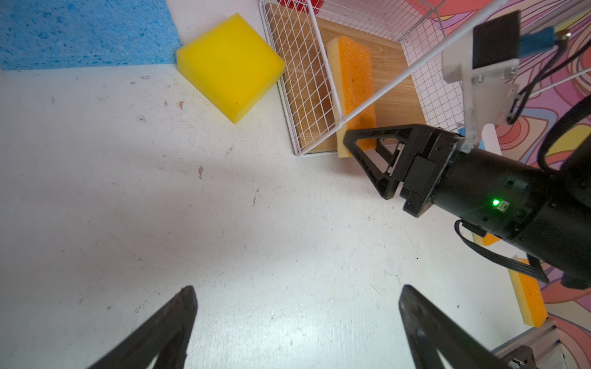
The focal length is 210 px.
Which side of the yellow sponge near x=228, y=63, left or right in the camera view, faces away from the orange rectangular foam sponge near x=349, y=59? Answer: left
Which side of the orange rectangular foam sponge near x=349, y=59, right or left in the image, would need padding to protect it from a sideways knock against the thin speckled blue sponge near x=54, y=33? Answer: left
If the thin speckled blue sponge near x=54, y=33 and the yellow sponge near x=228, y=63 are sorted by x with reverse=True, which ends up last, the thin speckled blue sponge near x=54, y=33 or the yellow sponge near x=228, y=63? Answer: the thin speckled blue sponge
